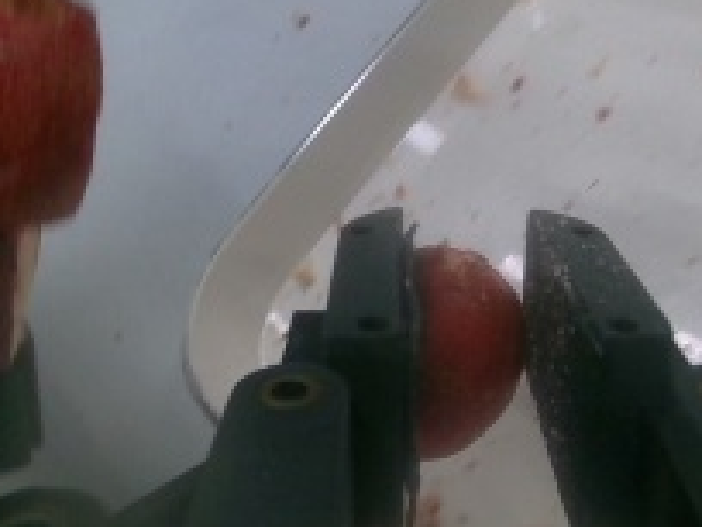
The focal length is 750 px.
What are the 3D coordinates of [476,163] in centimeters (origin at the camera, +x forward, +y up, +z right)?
(16.6, 2.2, 2.8)

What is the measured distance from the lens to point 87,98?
8.8 centimetres

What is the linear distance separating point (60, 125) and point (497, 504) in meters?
0.089

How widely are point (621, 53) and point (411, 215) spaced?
58mm

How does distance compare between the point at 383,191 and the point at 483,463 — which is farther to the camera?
the point at 383,191

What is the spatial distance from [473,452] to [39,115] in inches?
3.50

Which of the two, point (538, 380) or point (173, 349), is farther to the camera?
point (173, 349)

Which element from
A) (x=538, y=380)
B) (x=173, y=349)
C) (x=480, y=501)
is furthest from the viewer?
(x=173, y=349)

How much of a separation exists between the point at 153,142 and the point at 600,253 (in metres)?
0.203

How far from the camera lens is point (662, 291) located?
0.126 metres

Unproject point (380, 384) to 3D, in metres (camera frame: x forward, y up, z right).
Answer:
(0.076, -0.012, 0.003)

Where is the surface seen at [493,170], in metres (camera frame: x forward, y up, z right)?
(0.162, 0.020, 0.032)

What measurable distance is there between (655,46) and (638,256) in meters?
0.051

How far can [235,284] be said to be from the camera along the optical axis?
0.586 ft

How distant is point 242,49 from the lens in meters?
0.260

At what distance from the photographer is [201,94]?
0.260m

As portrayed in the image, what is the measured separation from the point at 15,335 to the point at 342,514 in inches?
2.76

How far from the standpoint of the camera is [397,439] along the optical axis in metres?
0.077

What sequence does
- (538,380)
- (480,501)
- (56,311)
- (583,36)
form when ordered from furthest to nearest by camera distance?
(56,311), (583,36), (480,501), (538,380)

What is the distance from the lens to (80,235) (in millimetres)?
257

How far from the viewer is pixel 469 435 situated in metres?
0.094

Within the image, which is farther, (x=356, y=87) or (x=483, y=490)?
(x=356, y=87)

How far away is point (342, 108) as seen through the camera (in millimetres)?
179
